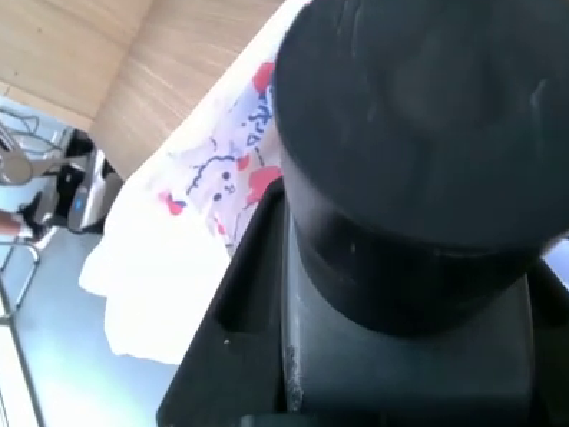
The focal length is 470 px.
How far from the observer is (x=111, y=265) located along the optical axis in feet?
0.994

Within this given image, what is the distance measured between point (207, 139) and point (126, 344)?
0.576ft

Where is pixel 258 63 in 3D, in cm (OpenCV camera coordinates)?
(-1.9, -11.5, 36.1)

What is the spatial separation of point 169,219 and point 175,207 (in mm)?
15

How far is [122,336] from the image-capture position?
0.851 feet

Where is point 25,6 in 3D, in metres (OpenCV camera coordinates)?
(-0.333, -0.269, 0.636)

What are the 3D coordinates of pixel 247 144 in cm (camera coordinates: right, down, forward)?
(-2.9, -5.8, 38.8)

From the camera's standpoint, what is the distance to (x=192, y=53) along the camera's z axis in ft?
1.755

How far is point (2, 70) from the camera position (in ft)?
2.151

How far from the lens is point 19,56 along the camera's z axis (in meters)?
0.659

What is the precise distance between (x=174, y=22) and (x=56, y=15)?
18.5 cm

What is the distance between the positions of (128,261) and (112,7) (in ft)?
1.710

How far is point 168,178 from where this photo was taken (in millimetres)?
367

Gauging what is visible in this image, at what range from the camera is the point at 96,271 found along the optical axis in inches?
11.88

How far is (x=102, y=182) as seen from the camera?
1.749 metres

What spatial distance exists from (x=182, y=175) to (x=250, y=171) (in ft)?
0.189

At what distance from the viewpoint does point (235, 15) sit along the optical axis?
1.606ft

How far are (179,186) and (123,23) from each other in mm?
433
